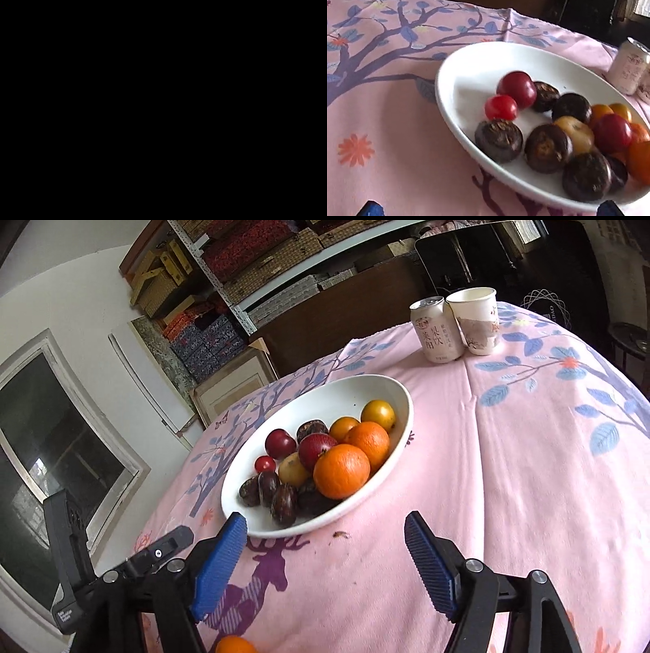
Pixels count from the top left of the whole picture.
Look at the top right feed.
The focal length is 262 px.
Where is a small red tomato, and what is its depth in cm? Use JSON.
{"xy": [501, 107], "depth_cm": 23.1}
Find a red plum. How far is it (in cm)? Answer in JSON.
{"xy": [516, 89], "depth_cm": 24.9}
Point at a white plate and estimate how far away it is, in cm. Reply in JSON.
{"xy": [452, 81], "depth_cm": 25.4}
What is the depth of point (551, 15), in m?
1.08
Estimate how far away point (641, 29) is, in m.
1.04
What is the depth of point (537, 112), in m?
0.29
